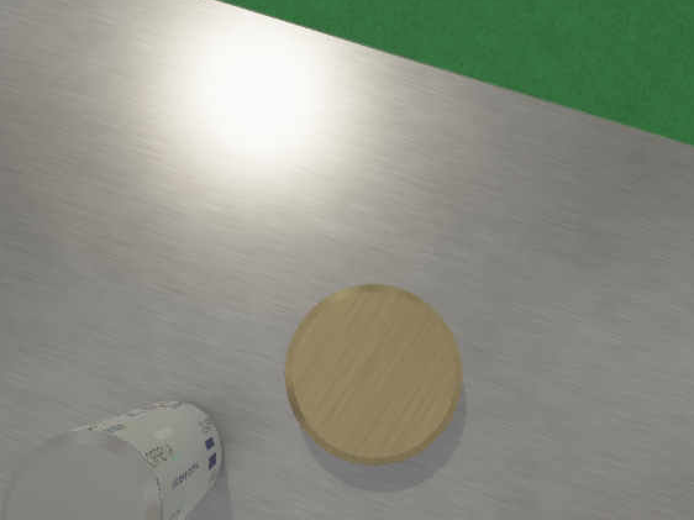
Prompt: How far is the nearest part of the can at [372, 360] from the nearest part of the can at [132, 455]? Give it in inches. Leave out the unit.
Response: 1.6

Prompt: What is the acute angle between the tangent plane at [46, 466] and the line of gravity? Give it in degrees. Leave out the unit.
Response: 90

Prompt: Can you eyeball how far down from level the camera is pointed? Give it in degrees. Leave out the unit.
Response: 83

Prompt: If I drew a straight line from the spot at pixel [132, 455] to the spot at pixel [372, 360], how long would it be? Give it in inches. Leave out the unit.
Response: 5.2

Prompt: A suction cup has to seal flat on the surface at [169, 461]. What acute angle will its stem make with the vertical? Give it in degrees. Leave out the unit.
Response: 90

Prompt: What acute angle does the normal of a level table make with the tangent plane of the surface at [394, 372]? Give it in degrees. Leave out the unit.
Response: 90

